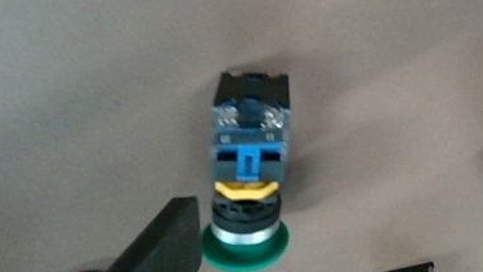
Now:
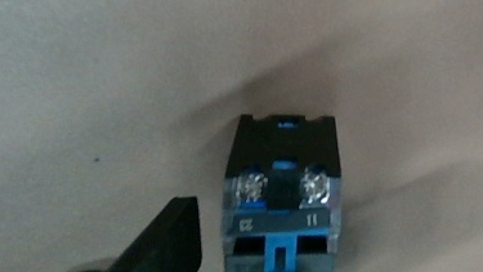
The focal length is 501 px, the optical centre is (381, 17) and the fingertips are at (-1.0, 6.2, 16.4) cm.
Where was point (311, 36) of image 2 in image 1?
[271, 17]
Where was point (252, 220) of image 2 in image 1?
[229, 135]
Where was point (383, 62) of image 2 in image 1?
[323, 37]
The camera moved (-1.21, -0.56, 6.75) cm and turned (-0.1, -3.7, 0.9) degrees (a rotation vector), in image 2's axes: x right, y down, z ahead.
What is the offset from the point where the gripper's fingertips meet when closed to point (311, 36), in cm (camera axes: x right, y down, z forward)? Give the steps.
Same point in image 1: (271, 17)
Lens distortion: small
With the camera's turn undone = (271, 17) rotated by (0.1, 3.7, -0.9) degrees = (304, 18)
Shift in y = 18 - 36 = -18 px
Pixels from centre = 18 - 17 = 1 px
Depth = (focal length · move down - pixels from centre · move ahead) / shift = (501 · (-0.56) - 1 · 6.75) / (-18) = (-280.56 - 6.75) / (-18) = -287.31 / (-18) = 16.0 cm
Right of the camera = (x - centre x) · depth / focal length = (311 - 381) · 16.0 / 501 = -2.2 cm
Down from the camera = (y - centre y) · depth / focal length = (36 - 17) · 16.0 / 501 = 0.6 cm
From the fingertips = (right, down, depth) - fingertips = (-2.2, 0.6, 16.0) - (-1.0, 6.2, 16.4) = (-1.2, -5.6, -0.4) cm
Between the fingers? no
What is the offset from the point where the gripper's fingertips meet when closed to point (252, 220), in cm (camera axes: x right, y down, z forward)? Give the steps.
Same point in image 1: (229, 135)
Lens distortion: small
With the camera's turn undone = (229, 135) rotated by (0.1, 3.7, -0.9) degrees = (266, 134)
Shift in y = 134 - 220 = -86 px
Pixels from centre = 134 - 17 = 117 px
Depth = (focal length · move down - pixels from centre · move ahead) / shift = (501 · (-0.56) - 117 · 6.75) / (-86) = (-280.56 - 789.75) / (-86) = -1070.31 / (-86) = 12.4 cm
Right of the camera = (x - centre x) · depth / focal length = (252 - 381) · 12.4 / 501 = -3.2 cm
Down from the camera = (y - centre y) · depth / focal length = (220 - 17) · 12.4 / 501 = 5.0 cm
From the fingertips = (right, down, depth) - fingertips = (-3.2, 5.0, 12.4) - (-1.0, 6.2, 16.4) = (-2.2, -1.2, -4.0) cm
Between the fingers? maybe
